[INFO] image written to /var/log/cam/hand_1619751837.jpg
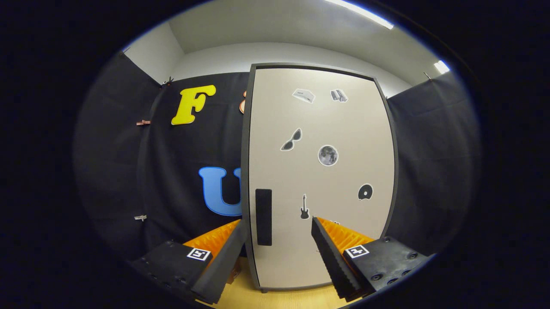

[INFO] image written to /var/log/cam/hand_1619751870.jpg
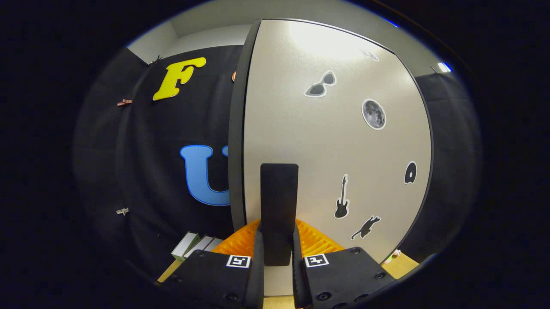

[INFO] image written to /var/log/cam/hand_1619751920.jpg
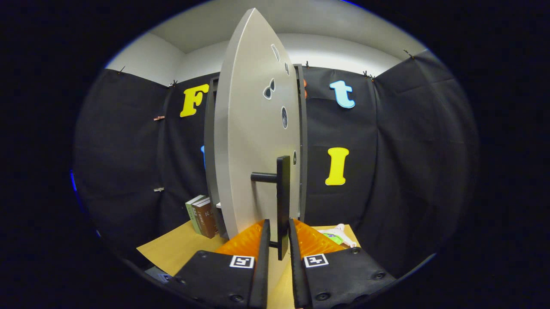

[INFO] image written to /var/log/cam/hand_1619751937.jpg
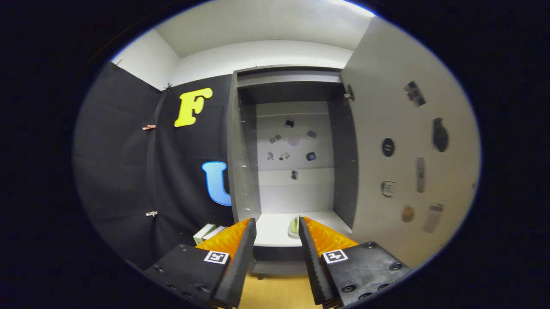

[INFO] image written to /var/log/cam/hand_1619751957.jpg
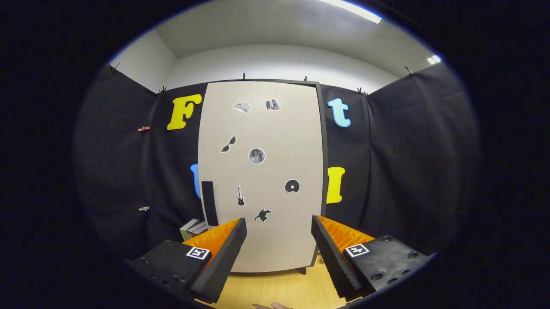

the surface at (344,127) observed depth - 88.0 cm
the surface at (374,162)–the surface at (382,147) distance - 14.7 cm
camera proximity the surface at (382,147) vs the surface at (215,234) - The surface at (215,234)
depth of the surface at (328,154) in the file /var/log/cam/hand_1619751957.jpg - 87.3 cm
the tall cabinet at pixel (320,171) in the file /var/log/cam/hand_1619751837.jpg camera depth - 21.2 cm
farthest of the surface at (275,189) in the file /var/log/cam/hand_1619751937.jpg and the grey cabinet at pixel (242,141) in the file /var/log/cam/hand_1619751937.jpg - The surface at (275,189) in the file /var/log/cam/hand_1619751937.jpg
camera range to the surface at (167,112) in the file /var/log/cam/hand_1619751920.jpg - 82.4 cm
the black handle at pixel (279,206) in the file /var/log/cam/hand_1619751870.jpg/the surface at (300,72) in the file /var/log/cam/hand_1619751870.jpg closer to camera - The black handle at pixel (279,206) in the file /var/log/cam/hand_1619751870.jpg
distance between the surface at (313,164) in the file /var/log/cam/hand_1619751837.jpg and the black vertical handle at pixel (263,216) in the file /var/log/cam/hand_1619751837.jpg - 12.3 cm
